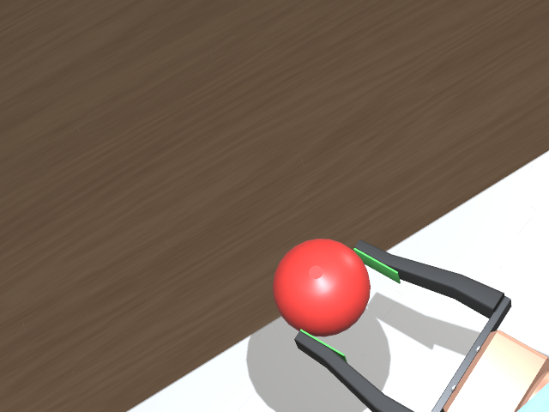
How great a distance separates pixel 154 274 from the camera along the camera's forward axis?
8.607 ft

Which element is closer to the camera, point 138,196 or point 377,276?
point 377,276

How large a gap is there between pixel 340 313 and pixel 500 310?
0.116 metres

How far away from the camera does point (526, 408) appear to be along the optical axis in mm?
1183

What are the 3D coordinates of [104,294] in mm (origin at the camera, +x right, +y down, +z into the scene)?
(-234, 122, 2606)

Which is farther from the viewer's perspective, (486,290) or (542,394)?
(486,290)

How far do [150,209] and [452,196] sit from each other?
16.86 inches

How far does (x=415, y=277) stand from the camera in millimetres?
1398

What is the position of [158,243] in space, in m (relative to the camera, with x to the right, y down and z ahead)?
(-0.162, 0.052, 2.649)

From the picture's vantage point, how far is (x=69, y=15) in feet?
9.371

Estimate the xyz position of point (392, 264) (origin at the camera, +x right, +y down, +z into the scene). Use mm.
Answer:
(87, 43, 1399)

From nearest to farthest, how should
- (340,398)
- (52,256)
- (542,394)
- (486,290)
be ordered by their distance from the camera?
1. (542,394)
2. (486,290)
3. (340,398)
4. (52,256)

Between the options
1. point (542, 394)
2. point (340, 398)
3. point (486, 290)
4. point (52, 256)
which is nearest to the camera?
point (542, 394)

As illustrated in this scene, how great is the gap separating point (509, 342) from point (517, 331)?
33.0 centimetres

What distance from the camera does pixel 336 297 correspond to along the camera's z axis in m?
1.373

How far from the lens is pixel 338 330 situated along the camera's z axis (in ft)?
4.567

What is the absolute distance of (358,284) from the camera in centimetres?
138.2

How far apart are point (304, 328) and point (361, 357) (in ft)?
0.962

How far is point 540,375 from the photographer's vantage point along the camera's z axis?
1.353 m

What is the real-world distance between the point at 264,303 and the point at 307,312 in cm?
122.5

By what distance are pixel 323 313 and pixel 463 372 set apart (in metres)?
0.109

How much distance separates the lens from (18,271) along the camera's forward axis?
2624 mm

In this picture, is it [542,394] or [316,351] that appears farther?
[316,351]
